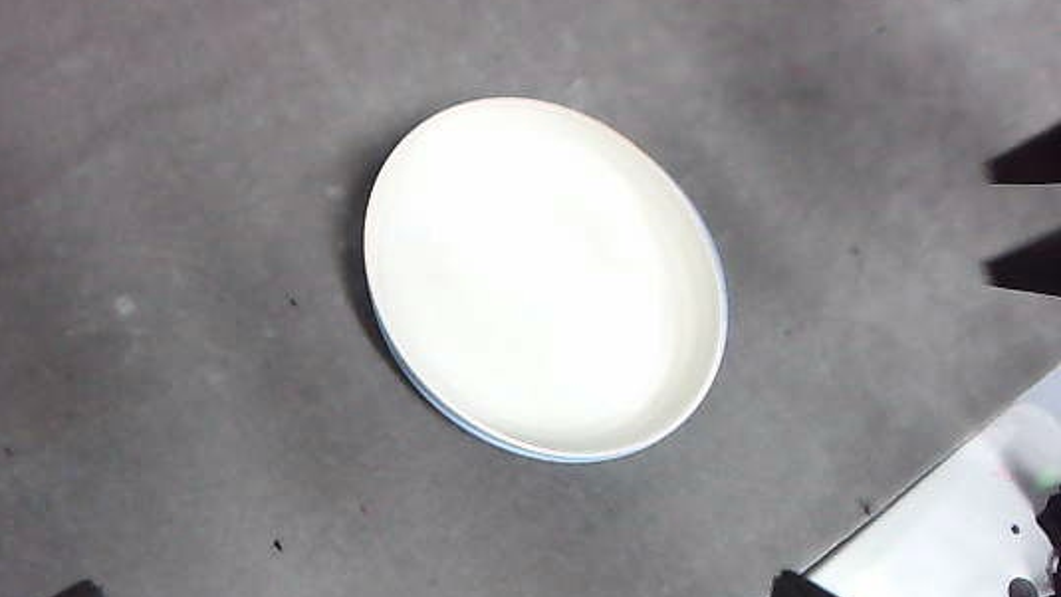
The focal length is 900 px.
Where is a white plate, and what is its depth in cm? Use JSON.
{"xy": [548, 286], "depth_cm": 48.4}
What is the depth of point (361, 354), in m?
0.45
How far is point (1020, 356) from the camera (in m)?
0.56
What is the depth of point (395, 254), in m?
0.46
